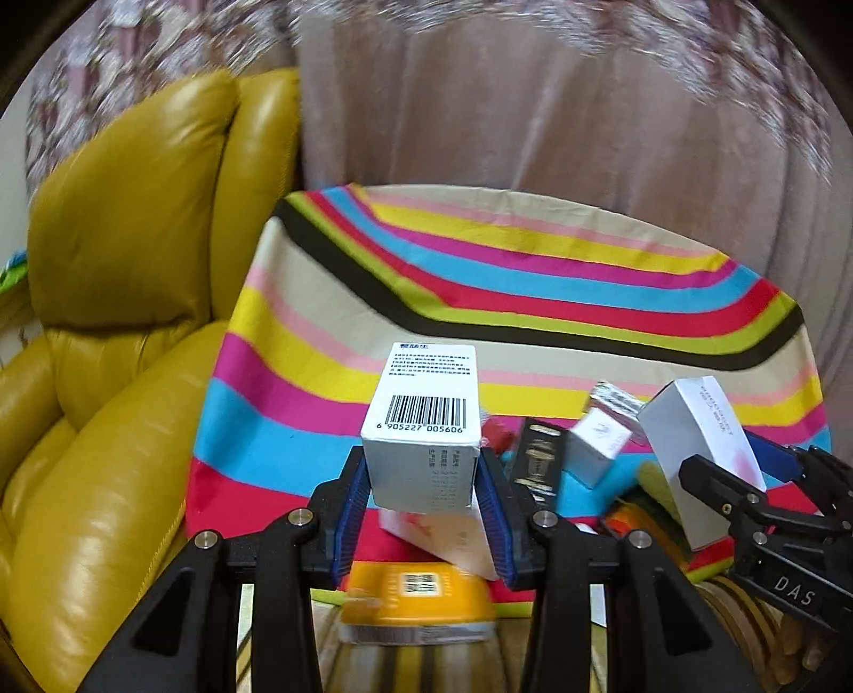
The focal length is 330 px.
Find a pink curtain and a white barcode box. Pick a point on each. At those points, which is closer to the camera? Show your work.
Pink curtain: pixel (532, 106), depth ≈ 42.3 cm
White barcode box: pixel (424, 432), depth ≈ 10.2 cm
Compare the depths: 10.2 < 42.3
Closer: white barcode box
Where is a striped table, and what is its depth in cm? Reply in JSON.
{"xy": [532, 277], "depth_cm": 53.8}
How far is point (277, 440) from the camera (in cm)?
25.5
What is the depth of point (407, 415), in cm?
10.8
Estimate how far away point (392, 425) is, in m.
0.104
